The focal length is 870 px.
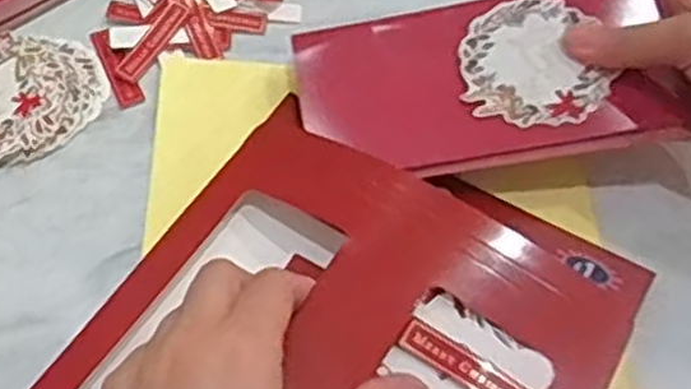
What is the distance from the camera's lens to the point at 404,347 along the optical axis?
1.262 ft

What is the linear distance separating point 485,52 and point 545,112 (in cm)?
4.1

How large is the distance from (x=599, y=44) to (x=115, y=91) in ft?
0.804

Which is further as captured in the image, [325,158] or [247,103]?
[247,103]

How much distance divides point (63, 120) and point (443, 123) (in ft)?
0.641

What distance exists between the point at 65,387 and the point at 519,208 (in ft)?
0.753

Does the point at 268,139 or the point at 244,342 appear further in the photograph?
the point at 268,139

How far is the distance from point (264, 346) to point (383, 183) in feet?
0.381

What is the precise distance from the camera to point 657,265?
0.435 meters

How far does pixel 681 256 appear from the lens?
441 mm

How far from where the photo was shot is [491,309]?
1.301 ft

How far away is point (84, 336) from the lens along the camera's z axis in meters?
0.392

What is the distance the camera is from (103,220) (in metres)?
0.424

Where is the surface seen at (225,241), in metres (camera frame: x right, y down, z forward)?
(-0.059, 0.023, 0.425)

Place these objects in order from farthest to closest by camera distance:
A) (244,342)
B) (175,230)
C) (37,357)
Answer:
(175,230)
(37,357)
(244,342)

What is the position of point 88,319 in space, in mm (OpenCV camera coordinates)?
(-119, 59, 399)

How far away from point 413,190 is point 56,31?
0.230 meters

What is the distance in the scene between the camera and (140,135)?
1.483 feet

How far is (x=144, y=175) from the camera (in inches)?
17.31

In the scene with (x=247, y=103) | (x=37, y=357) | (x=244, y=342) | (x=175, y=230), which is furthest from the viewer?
(x=247, y=103)

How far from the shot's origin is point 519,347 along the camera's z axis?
391 mm

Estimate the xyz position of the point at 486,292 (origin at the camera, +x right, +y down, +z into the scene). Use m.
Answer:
(0.058, 0.041, 0.399)
